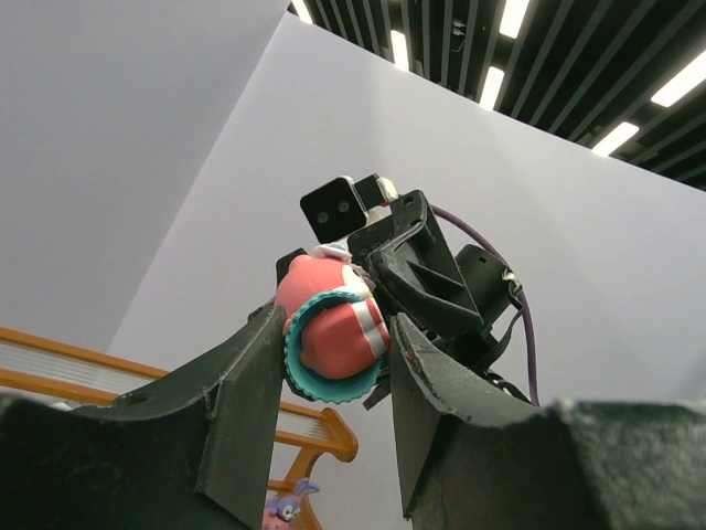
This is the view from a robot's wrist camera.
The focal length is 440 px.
- the surface at (200, 441) range from camera: 6.4 centimeters
- nearer item, the surface at (407, 464) vs the surface at (541, 77): the surface at (407, 464)
- depth at the surface at (214, 460): 7.1 centimeters
- the surface at (99, 209) depth value: 74.5 centimeters
- the surface at (407, 464) to the surface at (200, 441) dist: 5.3 centimeters
- farther of the surface at (408, 21) and the surface at (588, 71): the surface at (408, 21)
